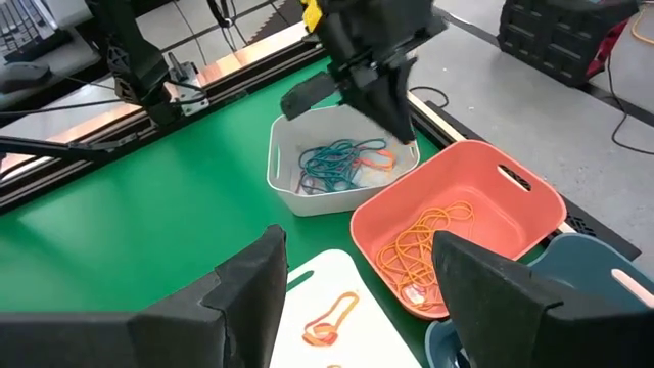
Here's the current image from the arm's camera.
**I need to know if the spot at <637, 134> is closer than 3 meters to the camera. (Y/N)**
Y

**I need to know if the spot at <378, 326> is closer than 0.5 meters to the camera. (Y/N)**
Y

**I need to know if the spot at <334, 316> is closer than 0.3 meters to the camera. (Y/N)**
N

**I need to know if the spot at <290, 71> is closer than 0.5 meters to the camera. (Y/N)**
N

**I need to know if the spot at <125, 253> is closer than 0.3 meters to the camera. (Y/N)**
N

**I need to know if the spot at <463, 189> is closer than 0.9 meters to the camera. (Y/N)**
Y

